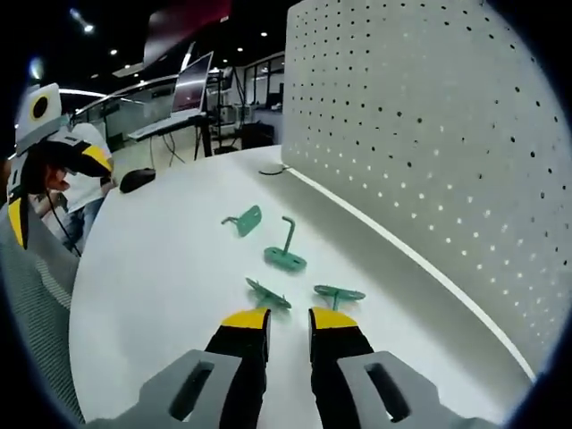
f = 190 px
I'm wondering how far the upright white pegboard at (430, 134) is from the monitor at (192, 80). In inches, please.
30.7 inches

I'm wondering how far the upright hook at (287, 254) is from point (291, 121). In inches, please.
10.1 inches

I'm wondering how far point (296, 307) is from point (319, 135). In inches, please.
9.7 inches

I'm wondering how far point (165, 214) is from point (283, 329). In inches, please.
9.4 inches

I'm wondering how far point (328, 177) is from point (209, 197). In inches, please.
7.6 inches

